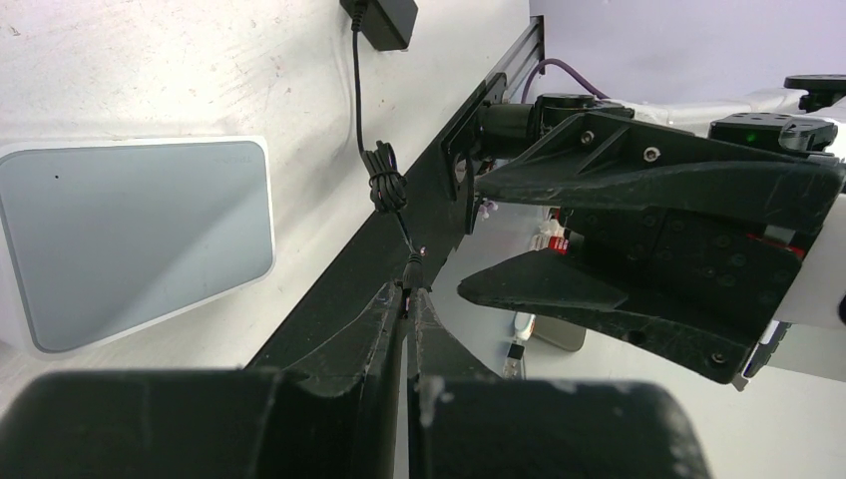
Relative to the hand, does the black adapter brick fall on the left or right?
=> left
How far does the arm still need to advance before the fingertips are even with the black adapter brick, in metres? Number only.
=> 0.212
